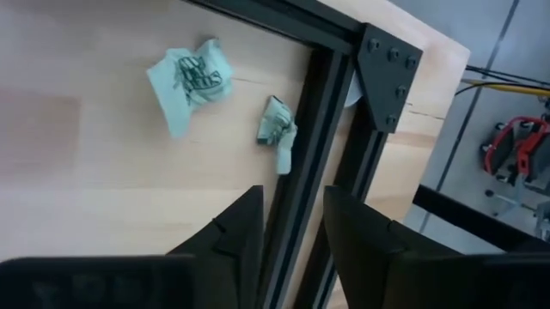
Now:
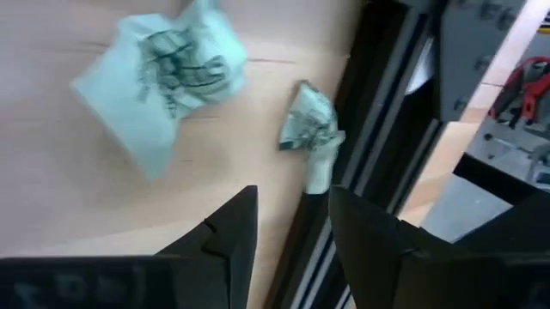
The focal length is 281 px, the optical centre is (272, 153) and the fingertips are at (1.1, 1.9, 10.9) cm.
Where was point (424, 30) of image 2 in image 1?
[348, 66]
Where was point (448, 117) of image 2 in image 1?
[383, 128]
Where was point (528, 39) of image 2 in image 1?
[455, 83]
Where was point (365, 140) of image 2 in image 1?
[317, 137]
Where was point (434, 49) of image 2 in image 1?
[358, 79]
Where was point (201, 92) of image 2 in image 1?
[206, 92]
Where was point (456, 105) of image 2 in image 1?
[387, 120]
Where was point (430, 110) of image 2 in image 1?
[369, 124]
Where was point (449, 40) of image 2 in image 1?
[368, 73]
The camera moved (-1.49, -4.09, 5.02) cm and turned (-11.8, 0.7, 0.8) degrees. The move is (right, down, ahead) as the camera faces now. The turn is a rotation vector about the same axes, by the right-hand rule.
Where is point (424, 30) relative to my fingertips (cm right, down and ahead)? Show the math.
In image 1: (348, 66)
Lens distortion: small
Corrected for the turn = (348, 66) rotated by (11.8, -0.7, -0.8) degrees = (349, -4)
Shift in x = 349 − 424 = -75 px
Pixels from centre = 349 − 272 = 77 px
Depth = (focal length × move right − pixels from centre × move ahead) / shift = (281 × (-1.49) − 77 × 5.02) / (-75) = (-418.69 − 386.54) / (-75) = -805.23 / (-75) = 10.7 cm
Right of the camera = (x − centre x) × depth / focal length = (424 − 272) × 10.7 / 281 = 5.8 cm
Down from the camera = (y − centre y) × depth / focal length = (30 − 153) × 10.7 / 281 = -4.7 cm
From the fingertips = (right, down, depth) − fingertips = (5.8, -4.7, 10.7) − (1.1, 1.9, 10.9) = (4.7, -6.6, -0.2) cm
Would closing now pinch that exact spot? no
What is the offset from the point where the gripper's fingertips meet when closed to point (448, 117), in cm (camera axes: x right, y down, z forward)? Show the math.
In image 1: (383, 128)
Lens distortion: small
Corrected for the turn = (383, 128) rotated by (11.8, -0.7, -0.8) degrees = (383, 66)
Shift in x = 383 − 448 = -65 px
Pixels from centre = 383 − 272 = 111 px
Depth = (focal length × move right − pixels from centre × move ahead) / shift = (281 × (-1.49) − 111 × 5.02) / (-65) = (-418.69 − 557.22) / (-65) = -975.91 / (-65) = 15.0 cm
Right of the camera = (x − centre x) × depth / focal length = (448 − 272) × 15.0 / 281 = 9.4 cm
Down from the camera = (y − centre y) × depth / focal length = (117 − 153) × 15.0 / 281 = -1.9 cm
From the fingertips = (right, down, depth) − fingertips = (9.4, -1.9, 15.0) − (1.1, 1.9, 10.9) = (8.3, -3.8, 4.1) cm
Would closing now pinch that exact spot? no
